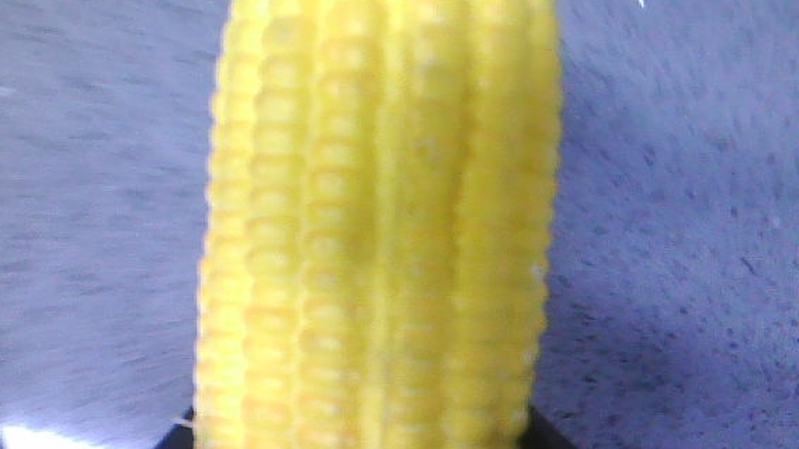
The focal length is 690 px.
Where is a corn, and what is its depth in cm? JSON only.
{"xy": [388, 98], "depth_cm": 8.5}
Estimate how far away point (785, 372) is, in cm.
21.6
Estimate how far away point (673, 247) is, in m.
0.22
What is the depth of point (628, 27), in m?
0.22
